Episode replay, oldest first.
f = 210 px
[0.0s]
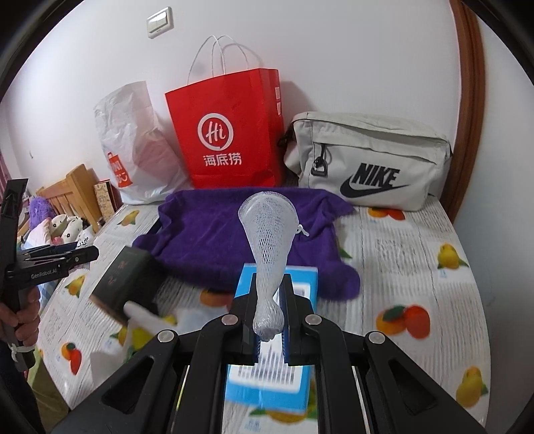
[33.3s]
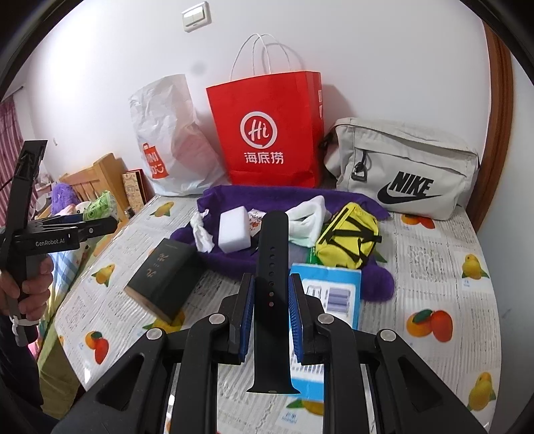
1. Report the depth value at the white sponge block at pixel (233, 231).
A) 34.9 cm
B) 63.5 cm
A) 34.9 cm
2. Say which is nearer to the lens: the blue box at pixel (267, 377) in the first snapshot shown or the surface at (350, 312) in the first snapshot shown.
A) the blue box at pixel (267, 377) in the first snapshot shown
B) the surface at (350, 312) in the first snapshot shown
A) the blue box at pixel (267, 377) in the first snapshot shown
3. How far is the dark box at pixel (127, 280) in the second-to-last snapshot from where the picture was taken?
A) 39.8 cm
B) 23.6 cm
B) 23.6 cm
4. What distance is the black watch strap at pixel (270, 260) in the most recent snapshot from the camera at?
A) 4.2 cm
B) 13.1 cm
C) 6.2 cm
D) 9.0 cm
B) 13.1 cm
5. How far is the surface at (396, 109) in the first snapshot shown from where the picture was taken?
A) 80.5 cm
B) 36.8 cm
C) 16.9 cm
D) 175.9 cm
B) 36.8 cm
